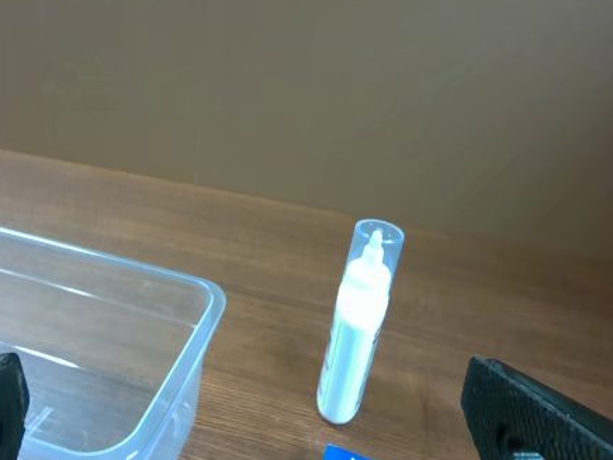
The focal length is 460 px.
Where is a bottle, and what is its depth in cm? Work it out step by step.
Location: (376, 249)
Edge pixels: (334, 316), (380, 327)
Size in the image = sqrt((380 - 334)^2 + (327 - 316)^2) = 47 px
Real size: about 2.7 cm
Distance from the camera = focal length * real size / size in the image = 460 * 2.7 / 47 = 26.4 cm
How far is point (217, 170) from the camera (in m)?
0.634
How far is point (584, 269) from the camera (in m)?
0.546
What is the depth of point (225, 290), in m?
0.433
